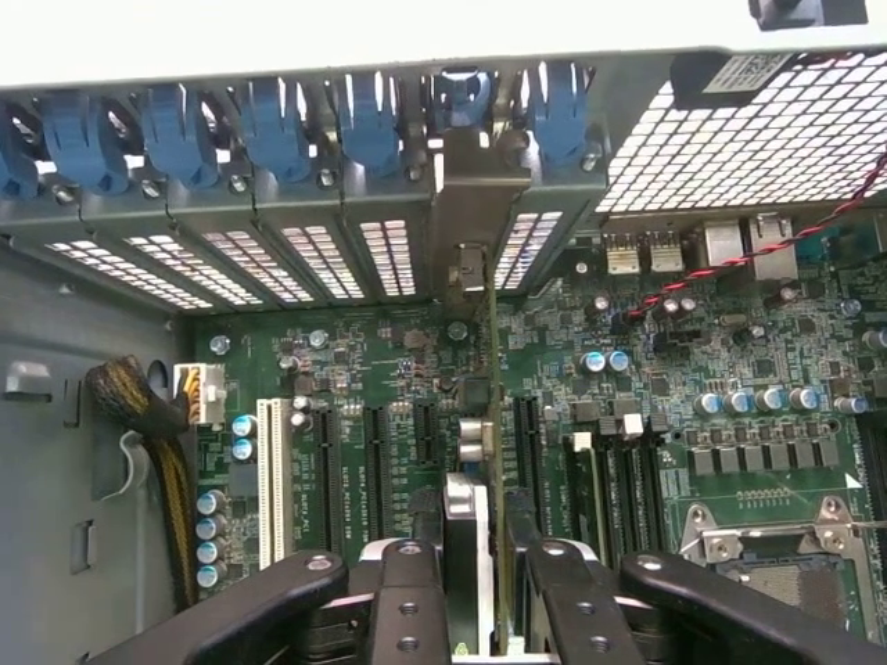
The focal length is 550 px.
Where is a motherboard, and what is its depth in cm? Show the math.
Pixel: (700, 428)
Edges: (198, 440), (871, 444)
Size in pixels = √((871 - 198)² + (444 - 440)²) = 673 px
Actual size ≈ 27.8 cm
Depth = focal length × actual size / size in pixels = 550 × 27.8 / 673 = 22.7 cm
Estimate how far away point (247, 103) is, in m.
0.113
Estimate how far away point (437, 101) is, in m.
0.121
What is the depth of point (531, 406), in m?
0.218
